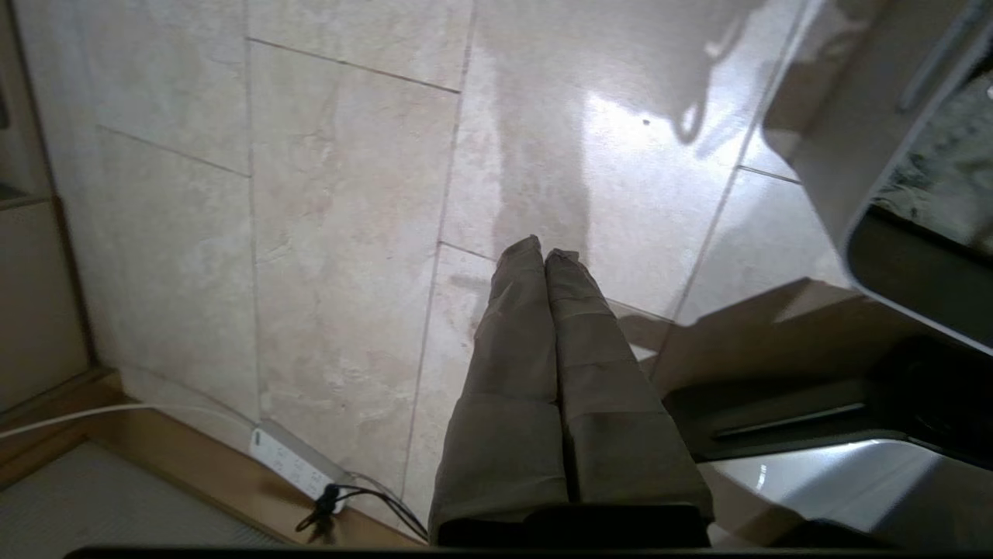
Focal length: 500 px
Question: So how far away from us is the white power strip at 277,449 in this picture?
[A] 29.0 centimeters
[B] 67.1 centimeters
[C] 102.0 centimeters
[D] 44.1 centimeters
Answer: C

